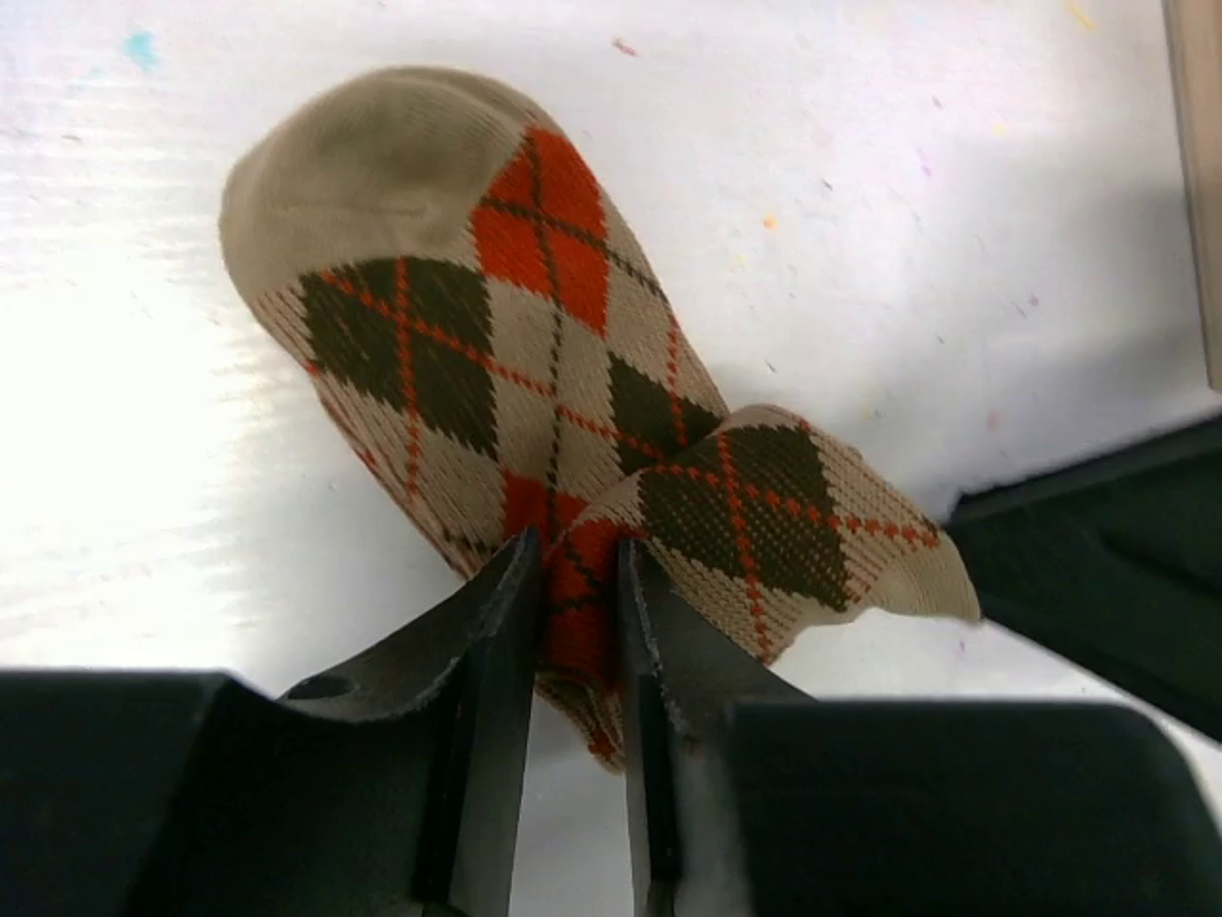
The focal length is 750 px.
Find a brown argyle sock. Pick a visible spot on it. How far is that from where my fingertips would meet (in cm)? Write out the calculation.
Where the fingertips would meet: at (578, 552), depth ≈ 14.9 cm
Brown argyle sock: at (426, 243), depth ≈ 14.8 cm
Forward = object depth - fingertip depth = 14.8 - 14.9 = -0.1 cm
Right of the fingertips ≈ -3.0 cm
Down from the fingertips ≈ -6.1 cm
Straight-line distance = √(forward² + right² + down²) = √((-0.1)² + (-3.0)² + (-6.1)²) = 6.8 cm
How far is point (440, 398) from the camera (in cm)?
14.7
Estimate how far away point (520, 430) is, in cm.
15.4
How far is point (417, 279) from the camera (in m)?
0.15
